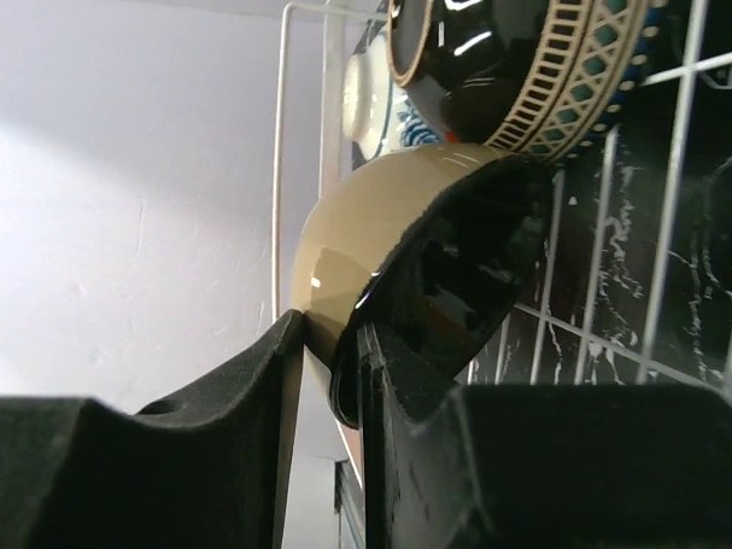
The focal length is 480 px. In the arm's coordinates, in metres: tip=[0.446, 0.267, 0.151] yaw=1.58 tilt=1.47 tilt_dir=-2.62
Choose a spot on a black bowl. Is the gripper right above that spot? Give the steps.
Black bowl: pixel (514, 42)
Where the gripper would land: (680, 320)
Error right in the picture ~ 0.036 m (measured parallel to the ground, though from here the point appears left of the landing spot)
Error up in the picture ~ 0.079 m
Picture right, in the arm's axes = (cos(yaw), sin(yaw)) = (cos(1.58), sin(1.58)) = (-0.009, 1.000)
Picture up, in the arm's axes = (-sin(yaw), cos(yaw)) = (-1.000, -0.009)
Move = error right * picture right + error up * picture up = 0.036 * (-0.009, 1.000) + 0.079 * (-1.000, -0.009) = (-0.079, 0.035) m
Goal = tip + move = (0.446, 0.267) + (-0.079, 0.035) = (0.367, 0.302) m
Length of the move = sqrt((-0.079)**2 + 0.035**2) = 0.086 m
Lined up (within 0.02 m)? 0.086 >= 0.02, so no
